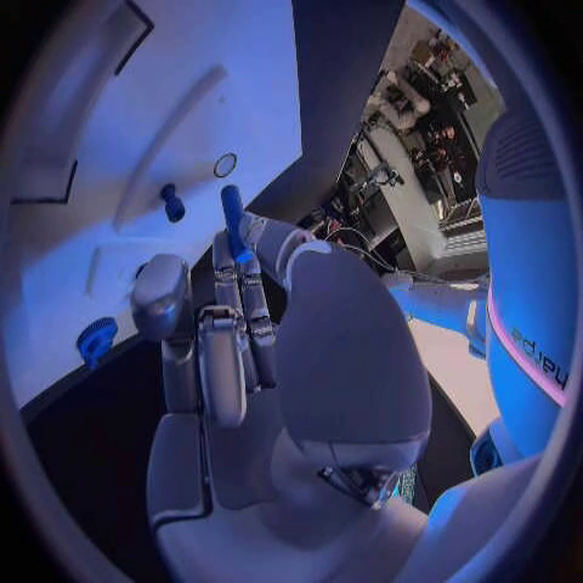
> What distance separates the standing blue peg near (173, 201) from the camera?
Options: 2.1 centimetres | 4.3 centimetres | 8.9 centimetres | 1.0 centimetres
8.9 centimetres
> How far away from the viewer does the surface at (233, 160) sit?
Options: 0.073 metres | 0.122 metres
0.122 metres
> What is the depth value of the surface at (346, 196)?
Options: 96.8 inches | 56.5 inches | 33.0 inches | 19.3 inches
19.3 inches
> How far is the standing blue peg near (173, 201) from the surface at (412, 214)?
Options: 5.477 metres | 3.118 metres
3.118 metres
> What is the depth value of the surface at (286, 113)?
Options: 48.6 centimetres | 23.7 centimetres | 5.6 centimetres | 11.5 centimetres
11.5 centimetres
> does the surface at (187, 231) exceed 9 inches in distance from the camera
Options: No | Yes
No
